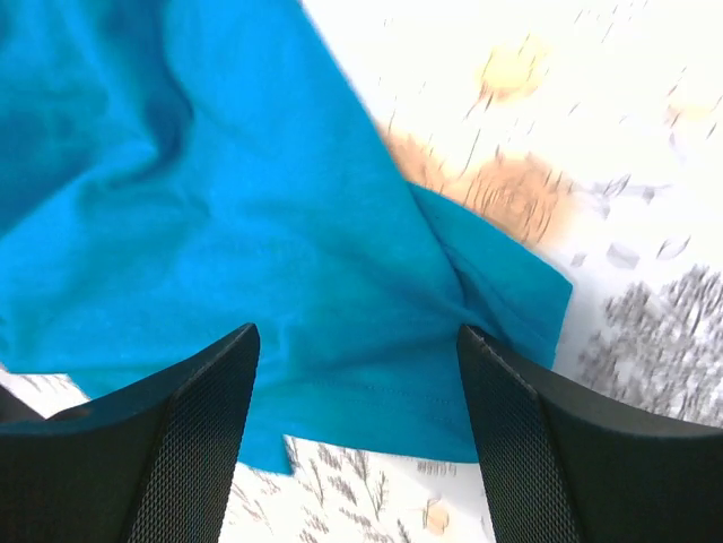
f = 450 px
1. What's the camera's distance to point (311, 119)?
about 15.3 cm
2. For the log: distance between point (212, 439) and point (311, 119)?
about 10.6 cm
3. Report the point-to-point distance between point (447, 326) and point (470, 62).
about 8.2 cm
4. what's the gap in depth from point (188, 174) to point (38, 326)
about 7.3 cm
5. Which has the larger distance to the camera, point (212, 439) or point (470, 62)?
point (470, 62)
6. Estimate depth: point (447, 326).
about 15.1 cm
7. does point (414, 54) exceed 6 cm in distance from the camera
yes
